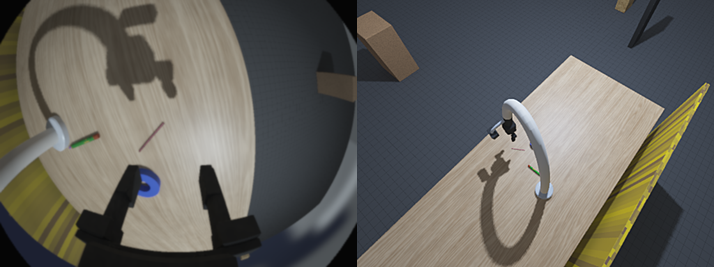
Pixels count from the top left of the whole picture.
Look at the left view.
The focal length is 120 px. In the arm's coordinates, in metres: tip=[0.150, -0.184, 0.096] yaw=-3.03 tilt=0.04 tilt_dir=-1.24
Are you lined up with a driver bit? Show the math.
Driver bit: at (152, 135)
Where the gripper would land: (174, 130)
Gap right in the image ≈ -0.038 m
Gap up in the image ≈ -0.008 m
Image right, in the arm's axes = (cos(yaw), sin(yaw)) = (cos(-3.03), sin(-3.03)) = (-0.994, -0.111)
Image up, in the arm's axes = (-sin(yaw), cos(yaw)) = (0.111, -0.994)
Move = gap right × image right + gap up × image up = -0.038 × (-0.994, -0.111) + (-0.008) × (0.111, -0.994) = (0.037, 0.012) m
Goal = tip + move = (0.150, -0.184) + (0.037, 0.012) = (0.187, -0.172) m
Length of the move = √(0.037² + 0.012²) = 0.039 m
Lined up (within 0.02 m)? 0.039 ≥ 0.02, so no
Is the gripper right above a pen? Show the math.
Pen: at (85, 141)
Where the gripper would land: (174, 130)
Gap right in the image ≈ -0.187 m
Gap up in the image ≈ -0.017 m
Image right, in the arm's axes = (cos(yaw), sin(yaw)) = (cos(-3.03), sin(-3.03)) = (-0.994, -0.111)
Image up, in the arm's axes = (-sin(yaw), cos(yaw)) = (0.111, -0.994)
Move = gap right × image right + gap up × image up = -0.187 × (-0.994, -0.111) + (-0.017) × (0.111, -0.994) = (0.184, 0.038) m
Goal = tip + move = (0.150, -0.184) + (0.184, 0.038) = (0.334, -0.146) m
Length of the move = √(0.184² + 0.038²) = 0.188 m
Lined up (within 0.02 m)? 0.188 ≥ 0.02, so no
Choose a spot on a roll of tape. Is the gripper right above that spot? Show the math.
Roll of tape: at (151, 181)
Where the gripper would land: (174, 130)
Gap right in the image ≈ -0.047 m
Gap up in the image ≈ -0.097 m
Image right, in the arm's axes = (cos(yaw), sin(yaw)) = (cos(-3.03), sin(-3.03)) = (-0.994, -0.111)
Image up, in the arm's axes = (-sin(yaw), cos(yaw)) = (0.111, -0.994)
Move = gap right × image right + gap up × image up = -0.047 × (-0.994, -0.111) + (-0.097) × (0.111, -0.994) = (0.036, 0.102) m
Goal = tip + move = (0.150, -0.184) + (0.036, 0.102) = (0.186, -0.082) m
Length of the move = √(0.036² + 0.102²) = 0.108 m
Lined up (within 0.02 m)? 0.108 ≥ 0.02, so no
